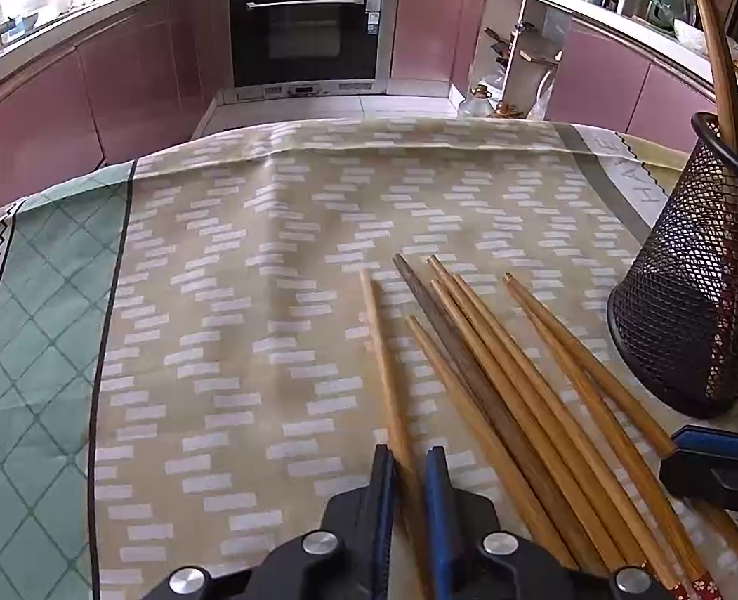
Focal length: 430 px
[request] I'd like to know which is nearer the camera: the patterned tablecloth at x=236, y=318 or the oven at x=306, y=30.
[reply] The patterned tablecloth
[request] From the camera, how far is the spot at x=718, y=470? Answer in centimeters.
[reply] ~9.7 centimeters
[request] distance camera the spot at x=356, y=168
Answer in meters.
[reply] ~0.227 meters
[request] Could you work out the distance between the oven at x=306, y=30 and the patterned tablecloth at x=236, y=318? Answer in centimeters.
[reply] ~224.5 centimeters
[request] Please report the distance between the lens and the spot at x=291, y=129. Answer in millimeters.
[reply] ~238 millimeters
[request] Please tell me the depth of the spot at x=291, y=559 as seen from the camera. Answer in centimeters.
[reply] ~7.0 centimeters
